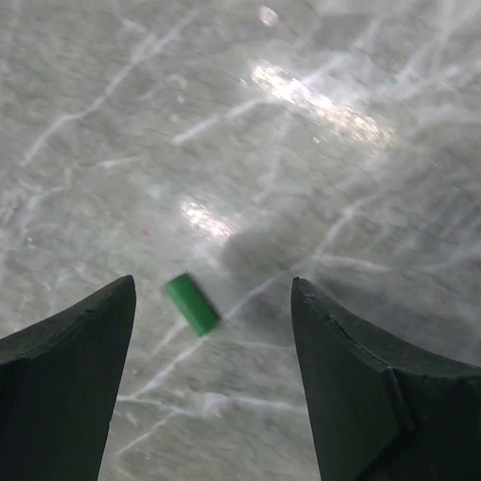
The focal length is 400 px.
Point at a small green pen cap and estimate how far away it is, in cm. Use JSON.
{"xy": [182, 290], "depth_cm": 18.9}
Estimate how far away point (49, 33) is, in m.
0.21
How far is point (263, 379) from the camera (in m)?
0.18
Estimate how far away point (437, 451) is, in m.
0.05
